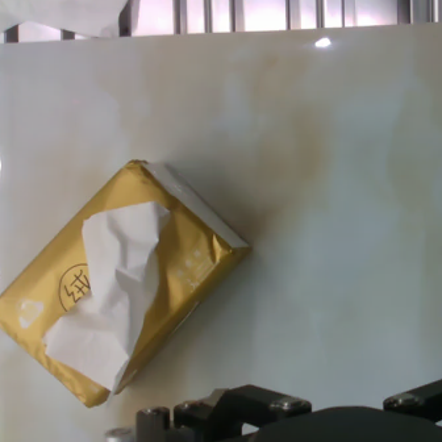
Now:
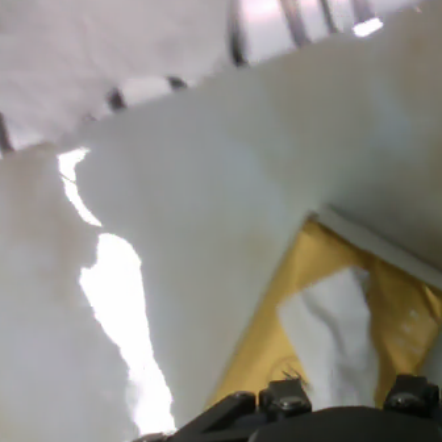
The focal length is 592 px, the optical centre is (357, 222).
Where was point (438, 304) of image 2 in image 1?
[220, 251]
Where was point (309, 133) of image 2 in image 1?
[165, 103]
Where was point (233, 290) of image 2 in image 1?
[64, 214]
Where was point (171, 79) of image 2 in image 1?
[65, 31]
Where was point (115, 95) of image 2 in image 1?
[13, 30]
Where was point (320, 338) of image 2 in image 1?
[110, 249]
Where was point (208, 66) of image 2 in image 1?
[98, 30]
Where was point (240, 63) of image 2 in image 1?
[125, 35]
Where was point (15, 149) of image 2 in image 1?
out of view
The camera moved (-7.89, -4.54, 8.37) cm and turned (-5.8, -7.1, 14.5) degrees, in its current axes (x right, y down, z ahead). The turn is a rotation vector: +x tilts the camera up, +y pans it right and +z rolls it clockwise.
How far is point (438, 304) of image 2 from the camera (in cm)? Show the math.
Same point in image 1: (220, 251)
Lens distortion: small
With the camera's turn undone = (220, 251) rotated by (5.8, 7.1, -14.5) degrees = (299, 215)
Shift in x = 299 - 438 = -139 px
Pixels from centre = 299 - 357 = -58 px
Depth = (focal length * move right - pixels from centre * move ahead) / shift = (592 * (-7.89) - (-58) * 8.37) / (-139) = (-4670.88 - (-485.46)) / (-139) = -4185.42 / (-139) = 30.1 cm
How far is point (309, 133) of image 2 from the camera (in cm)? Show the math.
Same point in image 1: (165, 103)
Lens distortion: small
With the camera's turn undone = (165, 103) rotated by (5.8, 7.1, -14.5) degrees = (209, 88)
Shift in x = 209 - 309 = -100 px
Pixels from centre = 209 - 357 = -148 px
Depth = (focal length * move right - pixels from centre * move ahead) / shift = (592 * (-7.89) - (-148) * 8.37) / (-100) = (-4670.88 - (-1238.76)) / (-100) = -3432.12 / (-100) = 34.3 cm
